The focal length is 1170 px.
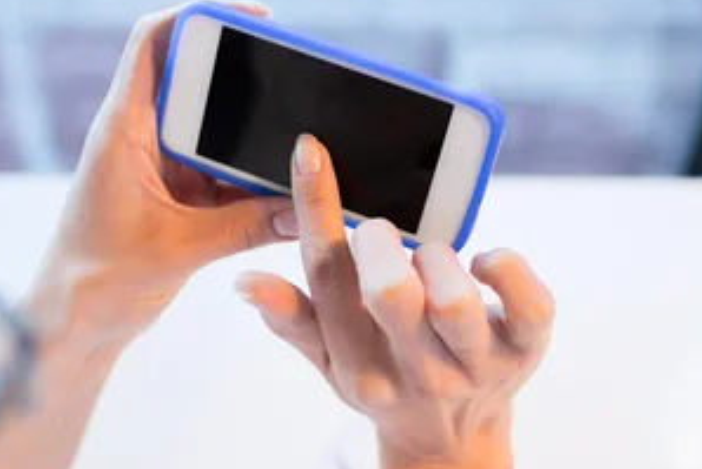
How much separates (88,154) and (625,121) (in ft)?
2.54

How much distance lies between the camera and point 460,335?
426 millimetres

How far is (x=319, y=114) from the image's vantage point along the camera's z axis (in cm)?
51

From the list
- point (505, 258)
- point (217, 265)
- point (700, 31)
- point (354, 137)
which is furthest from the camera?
point (700, 31)

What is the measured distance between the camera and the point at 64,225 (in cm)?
58

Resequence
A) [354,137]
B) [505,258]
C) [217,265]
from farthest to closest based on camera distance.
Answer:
[217,265]
[354,137]
[505,258]

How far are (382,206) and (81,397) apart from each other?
0.18 m

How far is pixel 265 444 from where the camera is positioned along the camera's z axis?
67 cm

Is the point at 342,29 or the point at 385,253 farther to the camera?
the point at 342,29

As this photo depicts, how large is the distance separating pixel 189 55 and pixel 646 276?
36cm

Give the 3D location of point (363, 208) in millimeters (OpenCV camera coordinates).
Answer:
(6, -11, 527)

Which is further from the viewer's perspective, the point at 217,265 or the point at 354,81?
the point at 217,265

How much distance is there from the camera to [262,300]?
1.59ft

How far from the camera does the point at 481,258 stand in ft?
1.41

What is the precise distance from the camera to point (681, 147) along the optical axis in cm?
109

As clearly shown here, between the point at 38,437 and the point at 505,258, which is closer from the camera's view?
the point at 505,258

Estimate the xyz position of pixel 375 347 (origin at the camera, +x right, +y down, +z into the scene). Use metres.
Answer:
(0.01, 0.05, 0.48)

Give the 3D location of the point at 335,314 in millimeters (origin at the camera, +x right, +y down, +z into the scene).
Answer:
(-6, 33, 483)

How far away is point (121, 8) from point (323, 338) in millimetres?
763

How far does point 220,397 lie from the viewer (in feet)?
2.27

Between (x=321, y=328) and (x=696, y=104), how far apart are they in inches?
24.1

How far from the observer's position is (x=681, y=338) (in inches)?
28.0

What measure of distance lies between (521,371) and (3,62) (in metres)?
0.92
